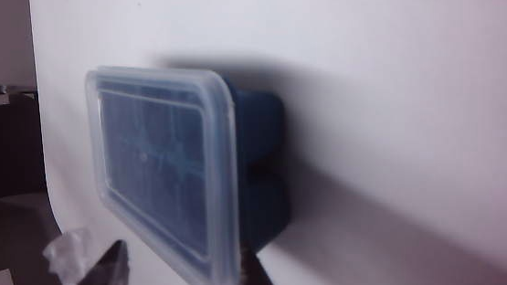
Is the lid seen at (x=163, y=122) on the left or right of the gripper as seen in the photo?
Going by the photo, left.
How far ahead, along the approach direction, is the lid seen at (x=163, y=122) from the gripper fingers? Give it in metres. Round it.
Still 0.06 m.
